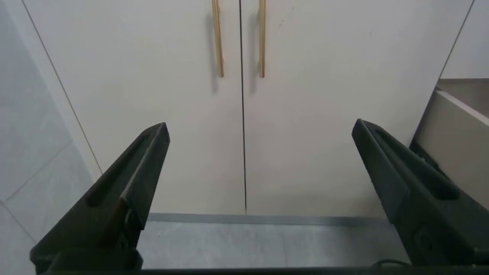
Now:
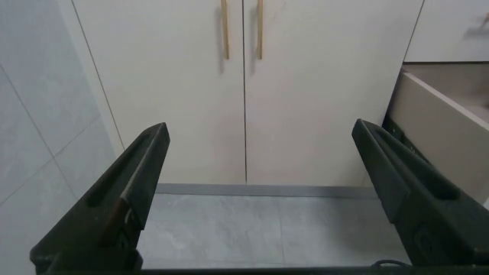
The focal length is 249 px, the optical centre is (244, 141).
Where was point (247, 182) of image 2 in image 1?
[247, 212]
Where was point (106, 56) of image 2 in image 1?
[74, 72]
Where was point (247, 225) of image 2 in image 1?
[248, 261]
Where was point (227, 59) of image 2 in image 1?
[221, 75]
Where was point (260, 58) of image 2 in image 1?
[262, 76]
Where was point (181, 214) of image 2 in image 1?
[172, 246]
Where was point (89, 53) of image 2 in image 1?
[53, 69]
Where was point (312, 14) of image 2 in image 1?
[329, 20]
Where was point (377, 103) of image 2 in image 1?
[403, 127]
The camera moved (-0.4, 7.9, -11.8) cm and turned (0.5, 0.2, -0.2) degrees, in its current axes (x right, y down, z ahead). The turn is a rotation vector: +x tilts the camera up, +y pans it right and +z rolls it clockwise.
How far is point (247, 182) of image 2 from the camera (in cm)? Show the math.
Match in image 1: (247, 212)
Lens distortion: small
With the camera's turn undone = (247, 212) rotated by (-0.5, -0.2, 0.2) degrees = (246, 214)
Parallax in y = 214 - 182 = 32 px
Pixels from centre = 214 - 141 = 73 px
Depth = (focal length * move down - pixels from centre * move ahead) / parallax = (249 * 7.9 - 73 * (-11.8)) / 32 = (1967.1 - (-861.4)) / 32 = 2828.5 / 32 = 88.4 cm
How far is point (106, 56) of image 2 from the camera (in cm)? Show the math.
Match in image 1: (74, 72)
Lens distortion: small
With the camera's turn undone = (74, 72) rotated by (-0.5, -0.2, 0.2) degrees = (73, 74)
Parallax in x = 73 - 106 = -33 px
Pixels from centre = 73 - 244 = -171 px
Depth = (focal length * move right - pixels from centre * move ahead) / parallax = (249 * (-0.4) - (-171) * (-11.8)) / (-33) = (-99.6 - 2017.8) / (-33) = -2117.4 / (-33) = 64.2 cm
